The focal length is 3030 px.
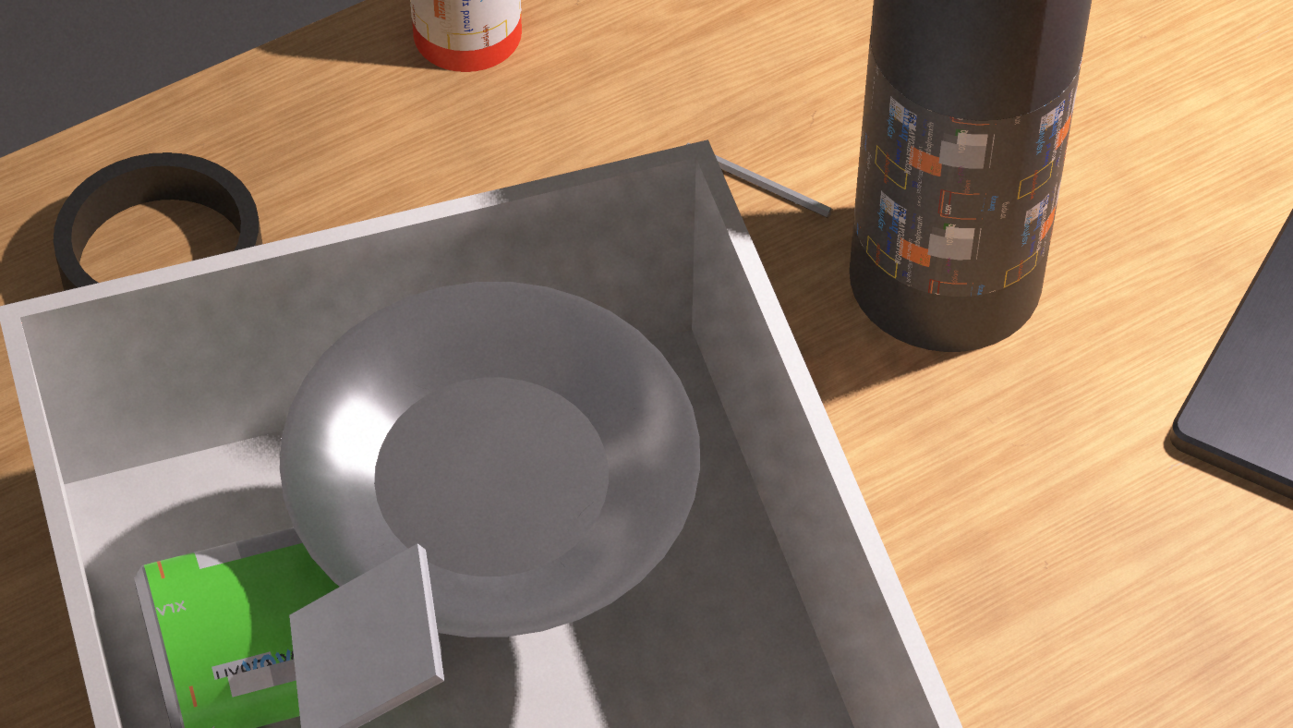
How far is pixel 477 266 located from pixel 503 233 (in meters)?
0.021

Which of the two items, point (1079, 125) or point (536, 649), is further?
point (1079, 125)

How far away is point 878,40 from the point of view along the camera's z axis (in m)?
1.237

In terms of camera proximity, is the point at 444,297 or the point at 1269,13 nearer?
the point at 444,297

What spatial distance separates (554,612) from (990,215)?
0.877 feet

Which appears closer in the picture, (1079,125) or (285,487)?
(285,487)

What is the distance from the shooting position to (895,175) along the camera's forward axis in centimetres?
127.8

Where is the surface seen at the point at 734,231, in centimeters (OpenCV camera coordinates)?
(3.6, -5.4, 124.0)

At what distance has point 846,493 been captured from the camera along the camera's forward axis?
116.1 cm

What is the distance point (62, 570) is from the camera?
1.139 metres

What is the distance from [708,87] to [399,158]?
153 mm

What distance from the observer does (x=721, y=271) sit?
1.268 m

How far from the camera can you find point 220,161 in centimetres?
142.0

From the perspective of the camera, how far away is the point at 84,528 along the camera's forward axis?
1.291 metres

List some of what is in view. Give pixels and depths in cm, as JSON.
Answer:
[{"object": "tile", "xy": [367, 645], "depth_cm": 113.9}, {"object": "plate", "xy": [493, 454], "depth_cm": 121.7}]

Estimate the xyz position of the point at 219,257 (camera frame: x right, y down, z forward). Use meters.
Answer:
(-0.173, -0.043, 1.231)

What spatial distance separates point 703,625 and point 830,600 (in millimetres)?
68

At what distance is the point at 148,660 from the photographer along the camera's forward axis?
125.2 cm
